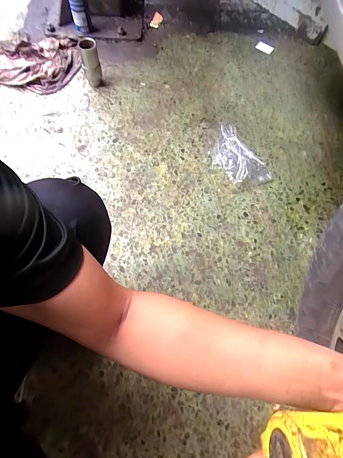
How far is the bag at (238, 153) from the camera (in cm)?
92.7
